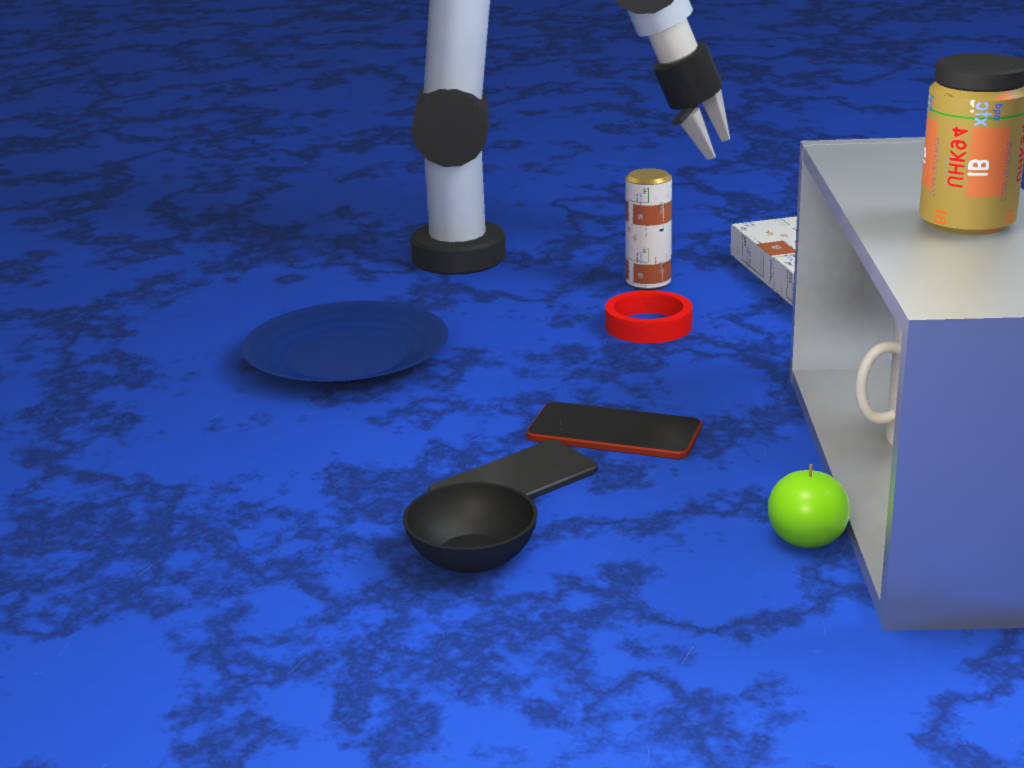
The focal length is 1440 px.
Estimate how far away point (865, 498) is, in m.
1.193
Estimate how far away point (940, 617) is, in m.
1.040
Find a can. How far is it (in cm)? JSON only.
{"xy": [648, 228], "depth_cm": 164.7}
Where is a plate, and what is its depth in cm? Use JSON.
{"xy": [345, 341], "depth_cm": 156.7}
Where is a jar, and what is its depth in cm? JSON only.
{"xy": [974, 144], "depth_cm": 106.0}
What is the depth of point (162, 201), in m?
2.078
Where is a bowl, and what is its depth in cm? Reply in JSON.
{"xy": [470, 525], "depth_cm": 118.8}
